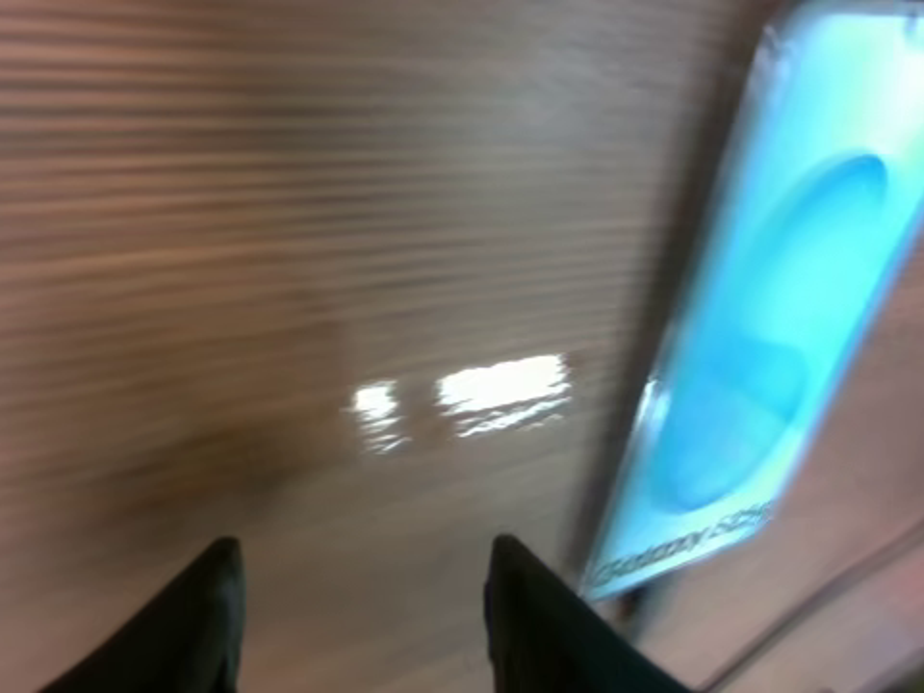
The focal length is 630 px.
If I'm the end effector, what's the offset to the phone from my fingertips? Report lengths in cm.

The three-part move needed to put the fingertips on the phone is 9.6 cm to the right, 6.1 cm up and 5.9 cm forward.

